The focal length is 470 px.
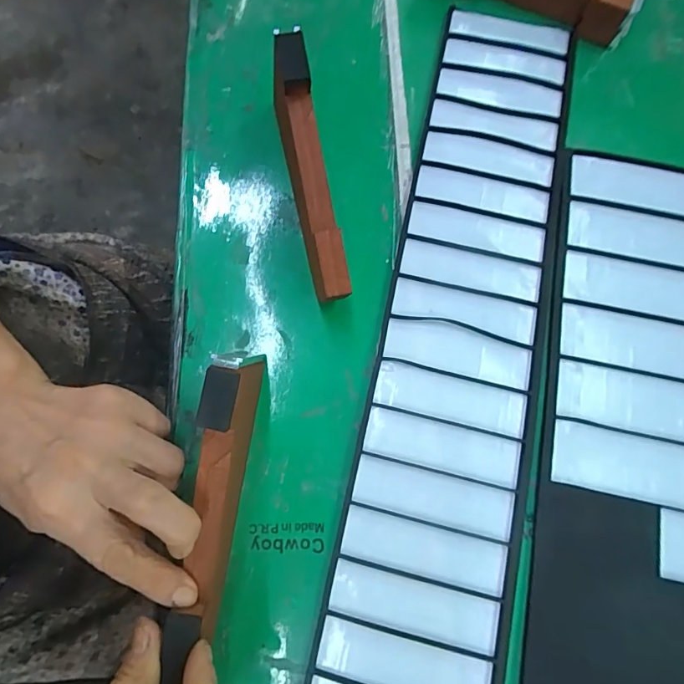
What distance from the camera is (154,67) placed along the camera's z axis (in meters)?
1.11

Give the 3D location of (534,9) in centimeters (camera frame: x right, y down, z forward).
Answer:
(14.6, -25.6, 36.4)

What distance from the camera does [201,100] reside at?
0.33 m

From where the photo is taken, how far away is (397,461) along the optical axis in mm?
278

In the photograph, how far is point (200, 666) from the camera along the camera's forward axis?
0.647ft

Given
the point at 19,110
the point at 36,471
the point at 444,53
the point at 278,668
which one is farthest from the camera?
the point at 19,110

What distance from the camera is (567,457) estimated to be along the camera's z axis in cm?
28.6

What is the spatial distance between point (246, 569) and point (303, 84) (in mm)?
273

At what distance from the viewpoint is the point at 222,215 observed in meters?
0.31

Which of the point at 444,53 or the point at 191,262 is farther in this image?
the point at 444,53

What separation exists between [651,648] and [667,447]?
0.345 feet

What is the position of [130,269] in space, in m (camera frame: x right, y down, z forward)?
(-0.186, -0.064, 0.393)

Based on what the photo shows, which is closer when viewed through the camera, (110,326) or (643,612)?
(643,612)

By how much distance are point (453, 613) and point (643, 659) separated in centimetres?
9.9

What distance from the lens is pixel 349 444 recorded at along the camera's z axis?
282mm

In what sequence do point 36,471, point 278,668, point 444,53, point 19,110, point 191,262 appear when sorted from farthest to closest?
1. point 19,110
2. point 444,53
3. point 191,262
4. point 278,668
5. point 36,471

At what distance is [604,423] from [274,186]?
25.6 centimetres

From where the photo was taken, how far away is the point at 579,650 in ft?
0.88

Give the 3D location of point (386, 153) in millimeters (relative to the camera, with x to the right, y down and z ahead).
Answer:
(30, -134, 331)

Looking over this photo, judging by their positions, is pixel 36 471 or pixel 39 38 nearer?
pixel 36 471

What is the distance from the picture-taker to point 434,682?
256 mm

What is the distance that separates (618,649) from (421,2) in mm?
450

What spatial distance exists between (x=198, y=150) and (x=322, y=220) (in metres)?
0.13
